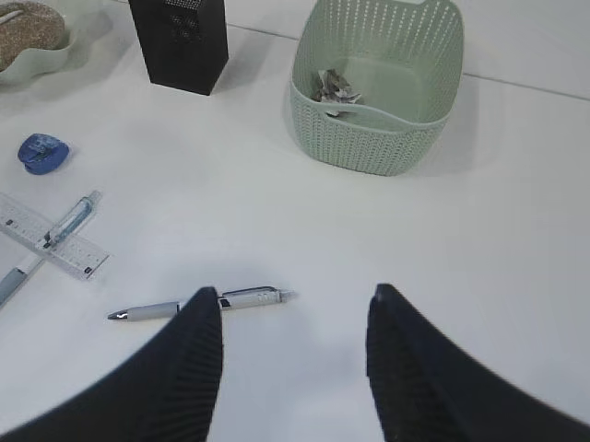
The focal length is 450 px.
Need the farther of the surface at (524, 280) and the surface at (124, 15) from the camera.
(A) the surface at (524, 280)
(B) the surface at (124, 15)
B
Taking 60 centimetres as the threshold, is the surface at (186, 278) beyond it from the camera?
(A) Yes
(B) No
B
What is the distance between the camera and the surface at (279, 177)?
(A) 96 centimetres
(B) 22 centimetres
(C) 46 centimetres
C
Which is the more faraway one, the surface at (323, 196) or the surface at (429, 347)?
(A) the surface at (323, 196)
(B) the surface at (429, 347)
A
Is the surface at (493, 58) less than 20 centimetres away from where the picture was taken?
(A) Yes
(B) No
B
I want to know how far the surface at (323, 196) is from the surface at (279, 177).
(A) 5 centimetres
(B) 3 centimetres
A
